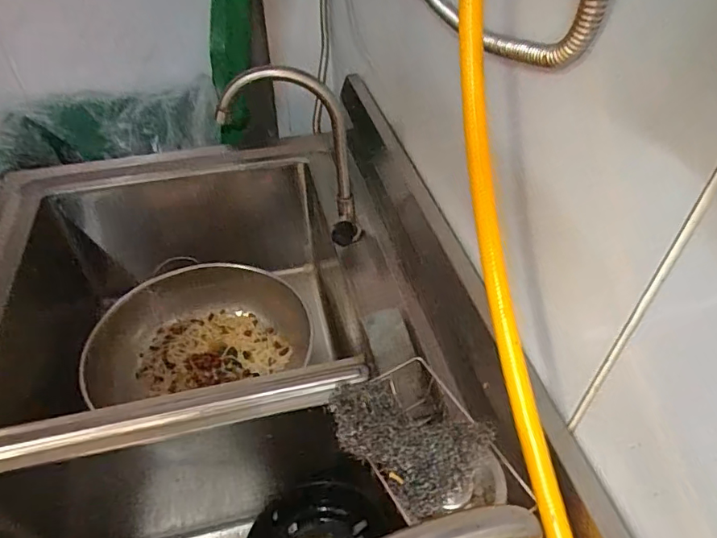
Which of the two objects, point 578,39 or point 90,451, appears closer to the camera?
point 578,39

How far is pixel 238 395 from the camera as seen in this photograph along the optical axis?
0.570 meters

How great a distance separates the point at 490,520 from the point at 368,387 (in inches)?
8.22

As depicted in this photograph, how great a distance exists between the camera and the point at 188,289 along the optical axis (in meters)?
0.955

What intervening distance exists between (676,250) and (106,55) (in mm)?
1166

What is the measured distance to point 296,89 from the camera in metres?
1.022

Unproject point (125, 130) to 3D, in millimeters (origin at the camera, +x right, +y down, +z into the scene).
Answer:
(-511, -305, 1106)

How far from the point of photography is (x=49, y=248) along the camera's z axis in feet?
2.870

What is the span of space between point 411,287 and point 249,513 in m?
0.410

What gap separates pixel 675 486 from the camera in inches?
12.82

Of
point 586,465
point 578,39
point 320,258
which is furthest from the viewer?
point 320,258

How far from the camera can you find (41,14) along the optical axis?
40.06 inches

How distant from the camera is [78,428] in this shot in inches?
21.03

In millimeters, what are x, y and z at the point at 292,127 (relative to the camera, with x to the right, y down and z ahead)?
(-150, -319, 1140)

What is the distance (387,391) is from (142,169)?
610 mm

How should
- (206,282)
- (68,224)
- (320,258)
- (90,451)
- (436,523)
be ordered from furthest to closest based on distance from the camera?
(320,258)
(206,282)
(68,224)
(90,451)
(436,523)

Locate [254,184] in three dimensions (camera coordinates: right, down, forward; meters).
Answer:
(-0.189, -0.155, 0.919)

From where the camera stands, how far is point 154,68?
43.12 inches

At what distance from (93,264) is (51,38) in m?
0.516

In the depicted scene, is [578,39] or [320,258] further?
[320,258]

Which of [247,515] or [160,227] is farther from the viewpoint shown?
[160,227]

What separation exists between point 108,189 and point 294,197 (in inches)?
12.55

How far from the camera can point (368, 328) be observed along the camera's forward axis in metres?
0.632
